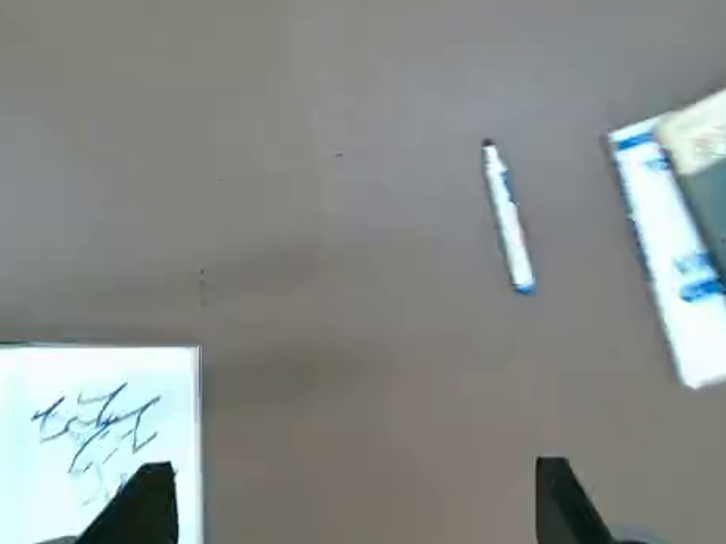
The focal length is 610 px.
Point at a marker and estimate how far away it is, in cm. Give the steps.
Location: (496, 174)
Edges: (489, 140), (525, 293)
Size in pixels = sqrt((525 - 489)^2 + (293 - 140)^2) = 157 px
Physical size ≈ 13.7 cm
Depth = focal length * physical size / size in pixels = 610 * 13.7 / 157 = 53.2 cm
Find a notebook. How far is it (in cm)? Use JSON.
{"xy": [16, 439], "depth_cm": 53.1}
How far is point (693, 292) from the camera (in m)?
0.533
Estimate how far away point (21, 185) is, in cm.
51.9
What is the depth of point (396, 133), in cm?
52.3
